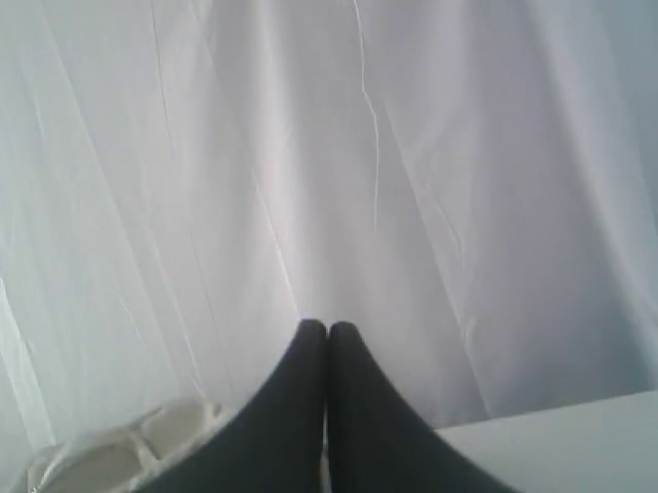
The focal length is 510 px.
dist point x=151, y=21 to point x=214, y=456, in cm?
Roughly 69.5 centimeters.

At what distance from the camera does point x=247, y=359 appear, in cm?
About 71.4 centimeters.

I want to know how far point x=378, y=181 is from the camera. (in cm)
Roughly 66.1 centimeters from the viewpoint.

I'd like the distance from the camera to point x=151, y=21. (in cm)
66.0 centimeters or so.

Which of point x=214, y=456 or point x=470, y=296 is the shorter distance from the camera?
Should be point x=214, y=456.

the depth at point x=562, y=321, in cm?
Looks like 67.2 centimeters.

